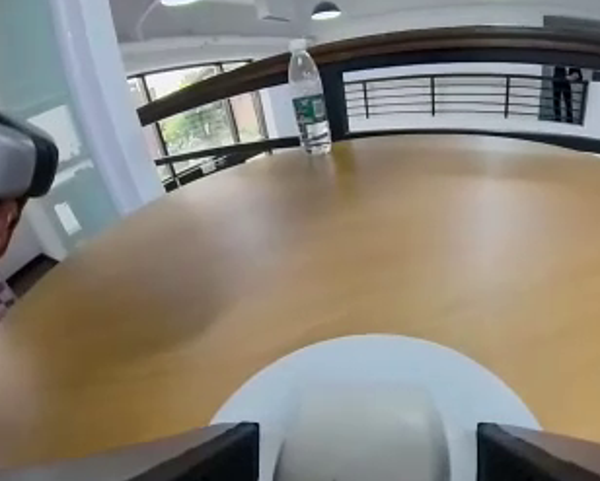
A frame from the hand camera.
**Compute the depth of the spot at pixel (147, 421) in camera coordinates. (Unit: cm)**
Roughly 15.4 centimetres from the viewpoint.

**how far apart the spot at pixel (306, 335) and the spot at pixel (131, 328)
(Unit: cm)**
It's about 16.4 centimetres.

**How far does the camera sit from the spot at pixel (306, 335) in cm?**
18.4 centimetres.

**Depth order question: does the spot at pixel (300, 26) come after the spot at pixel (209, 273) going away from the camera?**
Yep.

